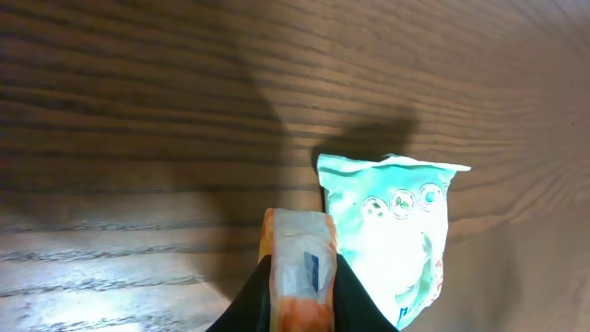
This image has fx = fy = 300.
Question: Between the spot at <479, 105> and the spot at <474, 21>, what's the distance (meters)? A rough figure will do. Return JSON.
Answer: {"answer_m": 0.06}

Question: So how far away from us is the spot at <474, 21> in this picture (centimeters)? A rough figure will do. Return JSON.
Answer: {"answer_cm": 20}

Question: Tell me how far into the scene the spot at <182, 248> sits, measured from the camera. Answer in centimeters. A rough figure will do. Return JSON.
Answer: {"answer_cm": 12}

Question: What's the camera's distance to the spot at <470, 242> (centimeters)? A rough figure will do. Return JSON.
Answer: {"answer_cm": 27}

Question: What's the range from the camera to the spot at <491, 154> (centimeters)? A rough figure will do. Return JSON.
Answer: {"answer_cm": 25}

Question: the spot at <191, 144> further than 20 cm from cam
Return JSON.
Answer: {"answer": false}

